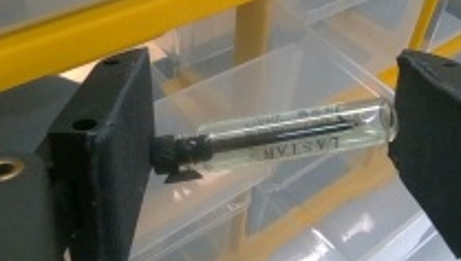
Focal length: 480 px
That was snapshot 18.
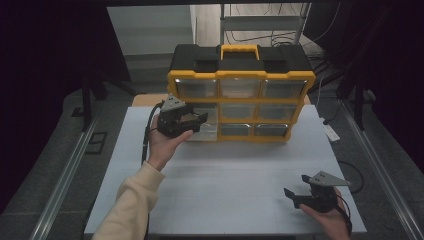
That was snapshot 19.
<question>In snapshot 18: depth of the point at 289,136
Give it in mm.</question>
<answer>About 93 mm.</answer>
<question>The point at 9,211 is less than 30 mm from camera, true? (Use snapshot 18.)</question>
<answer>Nope.</answer>
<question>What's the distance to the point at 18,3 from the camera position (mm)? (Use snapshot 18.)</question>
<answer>About 117 mm.</answer>
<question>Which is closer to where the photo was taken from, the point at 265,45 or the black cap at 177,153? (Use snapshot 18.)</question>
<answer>The black cap at 177,153.</answer>
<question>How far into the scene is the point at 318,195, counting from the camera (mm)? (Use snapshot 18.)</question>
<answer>About 321 mm.</answer>
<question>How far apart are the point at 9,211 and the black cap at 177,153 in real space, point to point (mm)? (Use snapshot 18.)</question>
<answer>About 33 mm.</answer>
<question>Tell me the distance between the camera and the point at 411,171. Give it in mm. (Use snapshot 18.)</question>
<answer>About 101 mm.</answer>
